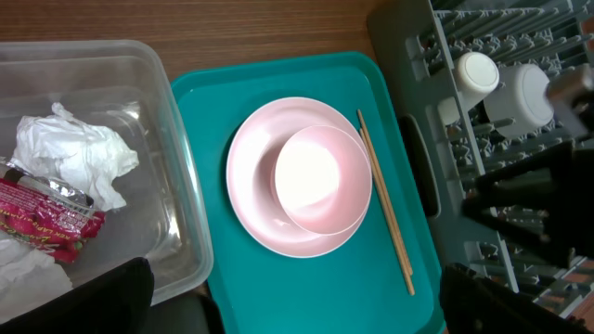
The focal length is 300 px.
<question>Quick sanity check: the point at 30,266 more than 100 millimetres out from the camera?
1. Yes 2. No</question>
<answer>1</answer>
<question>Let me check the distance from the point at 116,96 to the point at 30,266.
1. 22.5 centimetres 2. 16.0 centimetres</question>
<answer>2</answer>
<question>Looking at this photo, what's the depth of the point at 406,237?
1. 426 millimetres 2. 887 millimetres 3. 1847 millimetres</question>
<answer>1</answer>
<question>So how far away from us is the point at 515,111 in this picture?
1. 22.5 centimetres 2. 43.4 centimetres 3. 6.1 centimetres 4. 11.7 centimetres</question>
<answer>2</answer>
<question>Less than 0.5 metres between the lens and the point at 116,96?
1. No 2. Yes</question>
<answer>2</answer>
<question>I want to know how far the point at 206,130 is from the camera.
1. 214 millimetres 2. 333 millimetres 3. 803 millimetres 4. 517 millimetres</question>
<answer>2</answer>
